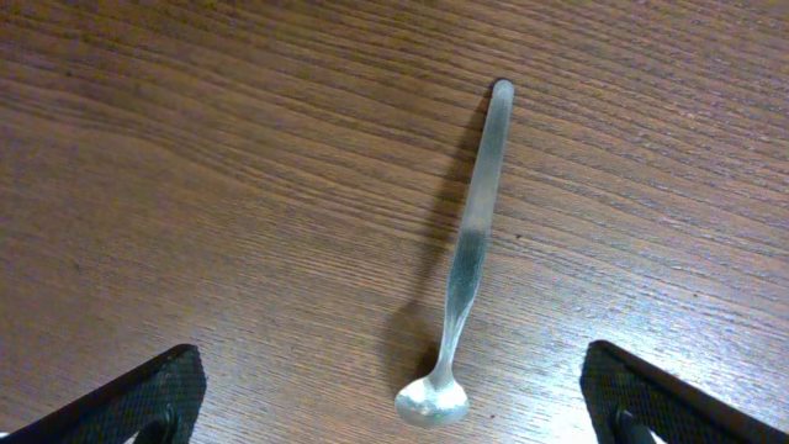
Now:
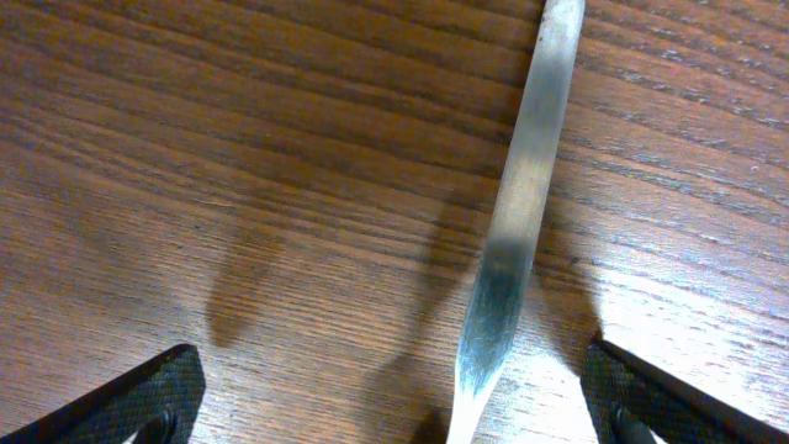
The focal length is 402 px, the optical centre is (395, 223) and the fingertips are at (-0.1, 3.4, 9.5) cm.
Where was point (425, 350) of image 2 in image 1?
[427, 297]
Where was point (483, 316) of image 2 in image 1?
[461, 265]
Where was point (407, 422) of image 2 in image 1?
[413, 354]
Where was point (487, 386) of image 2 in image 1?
[464, 313]
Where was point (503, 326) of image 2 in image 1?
[474, 270]
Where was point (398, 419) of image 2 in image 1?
[407, 352]
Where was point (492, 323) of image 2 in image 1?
[466, 268]
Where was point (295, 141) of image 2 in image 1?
[352, 159]
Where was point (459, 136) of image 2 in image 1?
[447, 158]
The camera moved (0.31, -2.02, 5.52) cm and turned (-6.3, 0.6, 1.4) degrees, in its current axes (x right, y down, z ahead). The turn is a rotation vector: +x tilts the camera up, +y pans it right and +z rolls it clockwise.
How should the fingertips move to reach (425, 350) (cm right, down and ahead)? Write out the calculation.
Same point in image 1: (427, 297)
Lens distortion: small
With the camera's turn undone = (427, 297) rotated by (6.3, -0.6, -1.4) degrees = (424, 251)
Disparity in y = 251 − 350 = -99 px
Pixels from centre = 251 − 223 = 28 px
Depth = (focal length × move down − pixels from centre × move ahead) / disparity = (402 × (-2.02) − 28 × 5.52) / (-99) = (-812.04 − 154.56) / (-99) = -966.6 / (-99) = 9.8 cm
Right of the camera = (x − centre x) × depth / focal length = (425 − 395) × 9.8 / 402 = 0.7 cm
Down from the camera = (y − centre y) × depth / focal length = (350 − 223) × 9.8 / 402 = 3.1 cm
Offset = (right, down, depth) − fingertips = (0.7, 3.1, 9.8) − (-0.1, 3.4, 9.5) = (0.8, -0.3, 0.3) cm
Between the fingers? yes
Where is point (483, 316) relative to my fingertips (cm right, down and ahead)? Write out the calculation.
Same point in image 1: (461, 265)
Lens distortion: small
With the camera's turn undone = (461, 265) rotated by (6.3, -0.6, -1.4) degrees = (457, 219)
Disparity in y = 219 − 316 = -97 px
Pixels from centre = 219 − 223 = -4 px
Depth = (focal length × move down − pixels from centre × move ahead) / disparity = (402 × (-2.02) − (-4) × 5.52) / (-97) = (-812.04 − (-22.08)) / (-97) = -789.96 / (-97) = 8.1 cm
Right of the camera = (x − centre x) × depth / focal length = (483 − 395) × 8.1 / 402 = 1.8 cm
Down from the camera = (y − centre y) × depth / focal length = (316 − 223) × 8.1 / 402 = 1.9 cm
Offset = (right, down, depth) − fingertips = (1.8, 1.9, 8.1) − (-0.1, 3.4, 9.5) = (1.9, -1.5, -1.4) cm
Between the fingers? no
